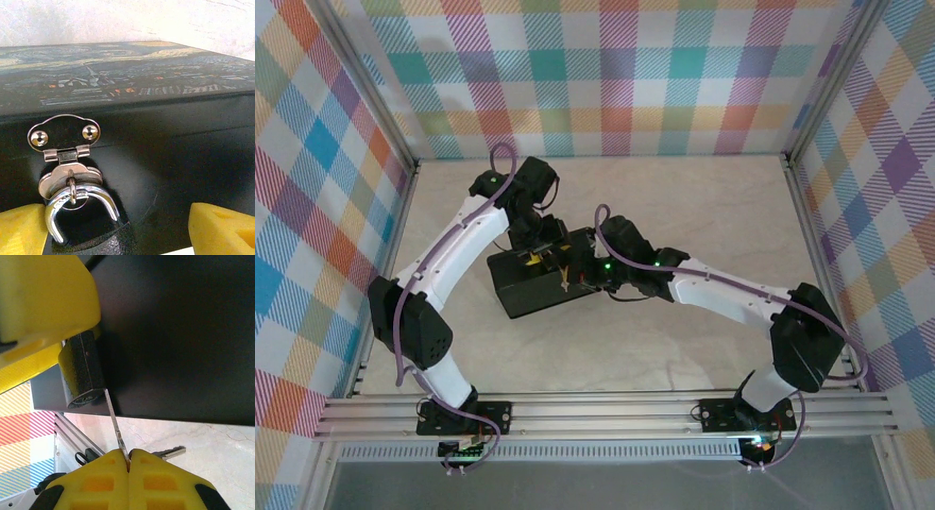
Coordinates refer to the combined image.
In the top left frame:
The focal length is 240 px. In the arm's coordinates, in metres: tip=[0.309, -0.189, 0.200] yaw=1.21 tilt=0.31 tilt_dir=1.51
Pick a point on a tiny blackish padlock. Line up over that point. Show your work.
Tiny blackish padlock: at (95, 248)
Spot straight below the gripper: (117, 215)
Offset right in the picture ~ -0.010 m
Offset up in the picture ~ -0.007 m
Picture right, in the arm's axes = (cos(yaw), sin(yaw)) = (cos(1.21), sin(1.21)) = (0.353, 0.936)
Picture up, in the arm's axes = (-sin(yaw), cos(yaw)) = (-0.936, 0.353)
Move = offset right * picture right + offset up * picture up = -0.010 * (0.353, 0.936) + (-0.007) * (-0.936, 0.353) = (0.003, -0.012) m
Goal = tip + move = (0.309, -0.189) + (0.003, -0.012) = (0.312, -0.201) m
Length of the move = sqrt(0.003**2 + (-0.012)**2) = 0.012 m
Already lined up (within 0.02 m)? 0.012 < 0.02, so yes
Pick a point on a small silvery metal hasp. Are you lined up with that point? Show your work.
Small silvery metal hasp: at (65, 138)
Spot straight below the gripper: (117, 215)
Offset right in the picture ~ -0.017 m
Offset up in the picture ~ 0.034 m
Picture right, in the arm's axes = (cos(yaw), sin(yaw)) = (cos(1.21), sin(1.21)) = (0.353, 0.936)
Picture up, in the arm's axes = (-sin(yaw), cos(yaw)) = (-0.936, 0.353)
Move = offset right * picture right + offset up * picture up = -0.017 * (0.353, 0.936) + 0.034 * (-0.936, 0.353) = (-0.038, -0.004) m
Goal = tip + move = (0.309, -0.189) + (-0.038, -0.004) = (0.271, -0.193) m
Length of the move = sqrt((-0.038)**2 + (-0.004)**2) = 0.038 m
Lined up (within 0.02 m)? 0.038 >= 0.02, so no
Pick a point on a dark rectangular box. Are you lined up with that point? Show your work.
Dark rectangular box: at (216, 143)
Spot straight below the gripper: (117, 215)
Offset right in the picture ~ 0.044 m
Offset up in the picture ~ 0.024 m
Picture right, in the arm's axes = (cos(yaw), sin(yaw)) = (cos(1.21), sin(1.21)) = (0.353, 0.936)
Picture up, in the arm's axes = (-sin(yaw), cos(yaw)) = (-0.936, 0.353)
Move = offset right * picture right + offset up * picture up = 0.044 * (0.353, 0.936) + 0.024 * (-0.936, 0.353) = (-0.007, 0.050) m
Goal = tip + move = (0.309, -0.189) + (-0.007, 0.050) = (0.302, -0.139) m
Length of the move = sqrt((-0.007)**2 + 0.050**2) = 0.050 m
Lined up (within 0.02 m)? 0.050 >= 0.02, so no
